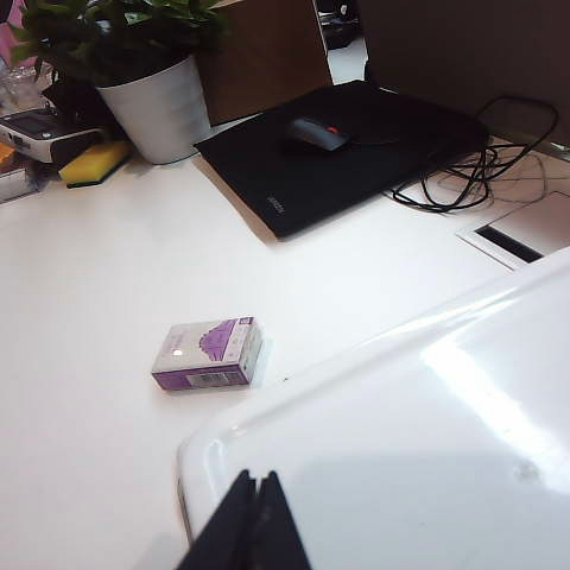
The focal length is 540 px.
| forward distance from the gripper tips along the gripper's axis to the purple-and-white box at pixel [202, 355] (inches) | 10 |
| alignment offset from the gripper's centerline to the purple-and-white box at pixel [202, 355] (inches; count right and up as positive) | [-3, -7] |
